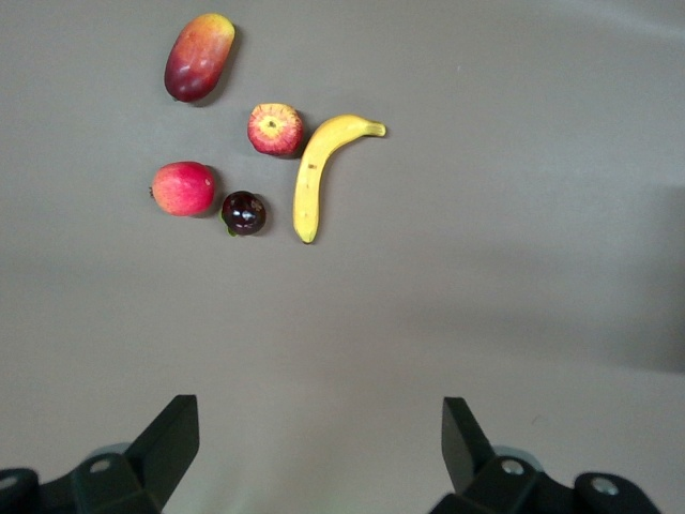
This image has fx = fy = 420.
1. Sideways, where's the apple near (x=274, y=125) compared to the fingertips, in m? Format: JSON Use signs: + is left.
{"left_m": 0.080}
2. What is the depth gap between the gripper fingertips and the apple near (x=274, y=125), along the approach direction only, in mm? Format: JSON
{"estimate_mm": 375}
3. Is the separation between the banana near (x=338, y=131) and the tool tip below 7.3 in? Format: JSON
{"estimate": false}
